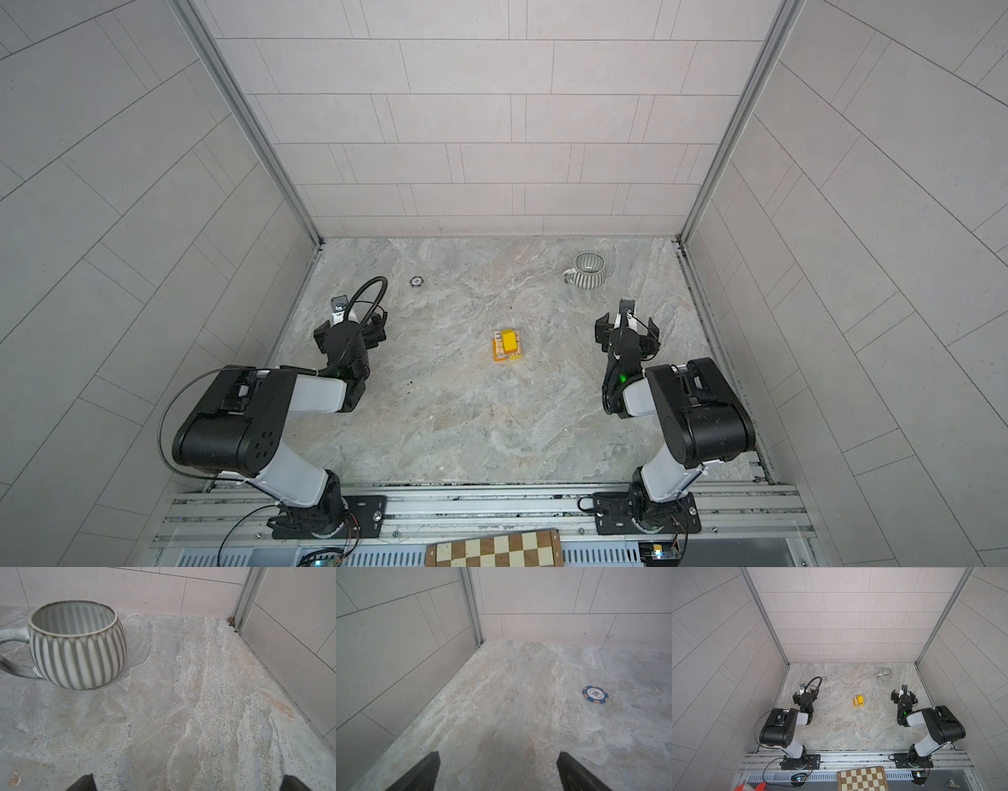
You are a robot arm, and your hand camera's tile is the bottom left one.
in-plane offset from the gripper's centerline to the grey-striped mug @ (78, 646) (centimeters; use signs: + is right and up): -10, +3
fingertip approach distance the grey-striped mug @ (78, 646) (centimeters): 12
